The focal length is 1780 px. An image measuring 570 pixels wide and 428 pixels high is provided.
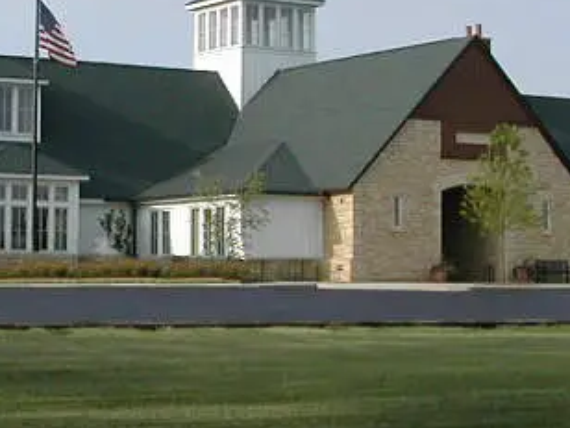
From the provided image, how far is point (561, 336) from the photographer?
25739mm

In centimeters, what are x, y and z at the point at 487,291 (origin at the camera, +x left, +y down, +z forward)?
(-401, 154, 3571)

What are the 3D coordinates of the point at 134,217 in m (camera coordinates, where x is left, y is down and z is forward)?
(4.50, 0.11, 53.07)

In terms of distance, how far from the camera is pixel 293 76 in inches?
2262

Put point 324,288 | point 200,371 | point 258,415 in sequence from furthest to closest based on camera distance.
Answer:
point 324,288 → point 200,371 → point 258,415

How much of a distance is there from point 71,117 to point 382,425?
43.3 m

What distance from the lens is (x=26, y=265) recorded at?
4644cm

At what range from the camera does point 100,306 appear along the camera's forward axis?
27.7m

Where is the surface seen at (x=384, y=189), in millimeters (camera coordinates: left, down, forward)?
(-2789, -682, 50579)

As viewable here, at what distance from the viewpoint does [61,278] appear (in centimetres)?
4351

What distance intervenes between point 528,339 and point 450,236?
3171cm

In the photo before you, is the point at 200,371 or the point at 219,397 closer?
the point at 219,397

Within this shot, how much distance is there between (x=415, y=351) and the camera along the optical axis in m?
20.6

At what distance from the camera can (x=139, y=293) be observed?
1127 inches

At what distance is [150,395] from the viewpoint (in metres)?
14.2

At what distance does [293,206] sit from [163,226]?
162 inches

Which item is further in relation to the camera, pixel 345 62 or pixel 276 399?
pixel 345 62

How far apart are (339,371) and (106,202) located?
3569 cm

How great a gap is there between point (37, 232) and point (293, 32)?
47.1 ft

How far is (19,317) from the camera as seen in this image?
2633cm

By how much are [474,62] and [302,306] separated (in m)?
24.4

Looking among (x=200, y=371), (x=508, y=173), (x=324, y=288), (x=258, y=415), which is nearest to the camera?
(x=258, y=415)

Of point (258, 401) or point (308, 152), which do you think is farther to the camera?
point (308, 152)
